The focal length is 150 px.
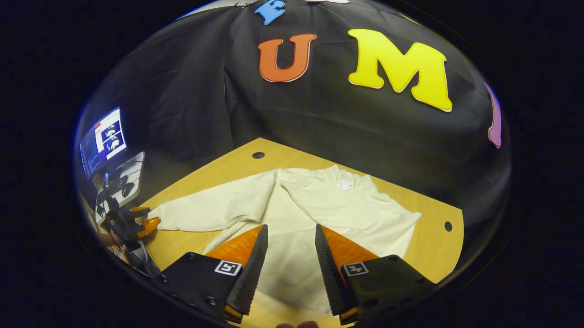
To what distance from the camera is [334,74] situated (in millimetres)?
404

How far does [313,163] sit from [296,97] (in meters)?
0.319

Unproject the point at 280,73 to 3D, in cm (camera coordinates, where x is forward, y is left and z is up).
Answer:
(51.3, 5.2, 46.9)

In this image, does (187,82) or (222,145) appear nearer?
(187,82)

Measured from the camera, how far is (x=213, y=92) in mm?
659

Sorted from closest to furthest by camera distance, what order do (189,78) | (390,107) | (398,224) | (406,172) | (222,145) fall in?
1. (398,224)
2. (390,107)
3. (406,172)
4. (189,78)
5. (222,145)

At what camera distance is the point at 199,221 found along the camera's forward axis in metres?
0.309

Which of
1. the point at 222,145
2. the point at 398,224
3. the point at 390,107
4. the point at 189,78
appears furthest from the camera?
the point at 222,145

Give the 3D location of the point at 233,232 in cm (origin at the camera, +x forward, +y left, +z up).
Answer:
(29.0, 13.7, -17.1)

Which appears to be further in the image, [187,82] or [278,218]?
[187,82]

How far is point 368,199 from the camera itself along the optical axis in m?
0.395

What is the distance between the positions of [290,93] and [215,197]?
0.534 m

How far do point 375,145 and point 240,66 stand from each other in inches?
31.88

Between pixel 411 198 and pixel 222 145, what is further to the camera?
pixel 222 145

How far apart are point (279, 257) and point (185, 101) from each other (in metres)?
0.907

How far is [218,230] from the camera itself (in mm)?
296

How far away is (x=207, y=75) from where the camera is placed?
0.568 meters

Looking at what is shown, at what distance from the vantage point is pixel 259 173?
0.505 meters

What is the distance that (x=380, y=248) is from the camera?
0.240 meters

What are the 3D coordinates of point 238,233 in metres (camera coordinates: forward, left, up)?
(0.294, 0.125, -0.172)

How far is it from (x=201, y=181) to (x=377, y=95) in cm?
69.2

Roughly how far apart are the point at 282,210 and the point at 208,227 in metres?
0.203

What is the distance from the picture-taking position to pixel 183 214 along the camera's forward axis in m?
0.313
